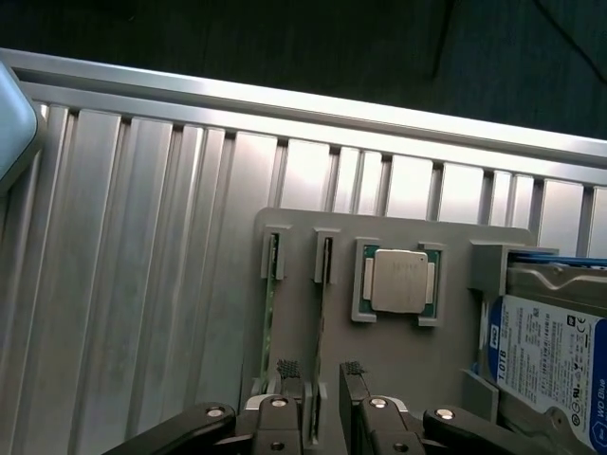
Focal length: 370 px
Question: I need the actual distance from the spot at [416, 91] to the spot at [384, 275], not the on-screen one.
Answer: 1036 mm

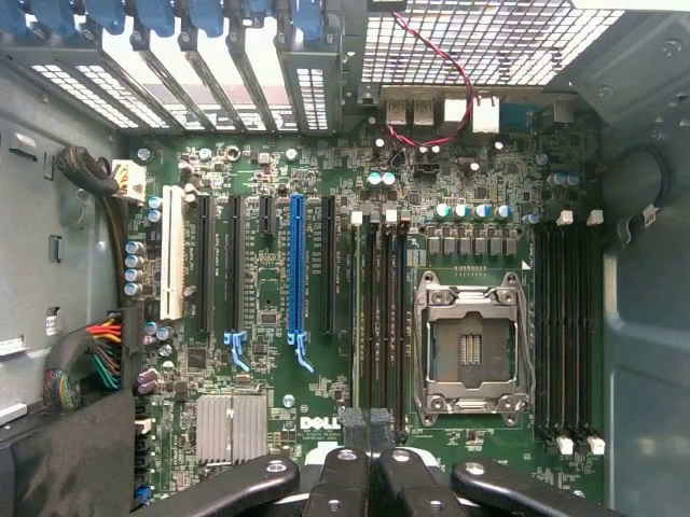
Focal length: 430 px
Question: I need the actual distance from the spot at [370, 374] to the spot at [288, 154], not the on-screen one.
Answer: 157 mm

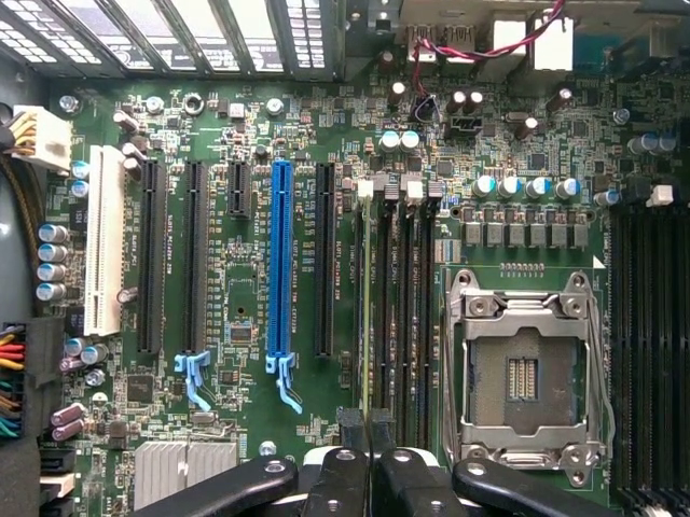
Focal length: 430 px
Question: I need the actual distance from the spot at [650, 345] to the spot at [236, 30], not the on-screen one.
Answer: 234 mm

